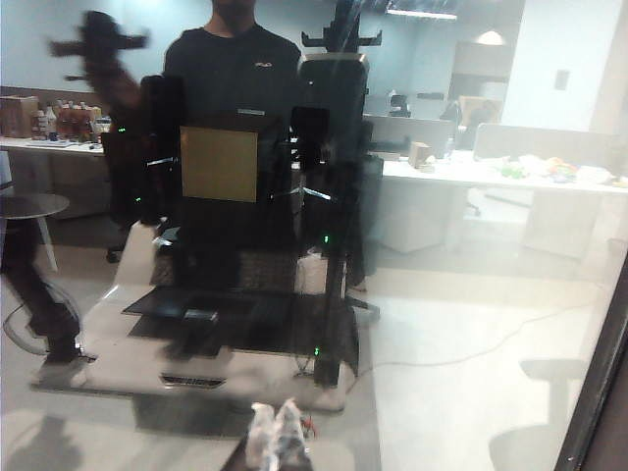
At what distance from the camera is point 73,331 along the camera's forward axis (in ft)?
3.38

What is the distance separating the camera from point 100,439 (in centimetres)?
87.4

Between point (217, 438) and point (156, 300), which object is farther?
point (156, 300)

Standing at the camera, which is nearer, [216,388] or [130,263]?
[216,388]

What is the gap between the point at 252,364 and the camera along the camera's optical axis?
3.531ft

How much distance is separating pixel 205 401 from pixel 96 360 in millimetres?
291

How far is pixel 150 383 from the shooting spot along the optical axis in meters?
0.99

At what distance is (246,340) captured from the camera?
1.15 m

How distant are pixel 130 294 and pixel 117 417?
1.522ft

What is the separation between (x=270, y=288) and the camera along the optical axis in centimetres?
135.6

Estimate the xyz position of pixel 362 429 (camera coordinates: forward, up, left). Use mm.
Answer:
(933, -407, -89)

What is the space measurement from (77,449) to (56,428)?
0.08 m

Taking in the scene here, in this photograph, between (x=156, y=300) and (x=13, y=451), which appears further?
(x=156, y=300)

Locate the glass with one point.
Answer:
(471,295)

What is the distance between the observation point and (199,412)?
3.127 feet

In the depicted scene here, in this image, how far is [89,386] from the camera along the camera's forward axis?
98.0cm

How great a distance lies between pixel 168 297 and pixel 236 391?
0.40 m

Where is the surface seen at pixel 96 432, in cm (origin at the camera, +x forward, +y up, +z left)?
(88.9, -39.4, 44.3)
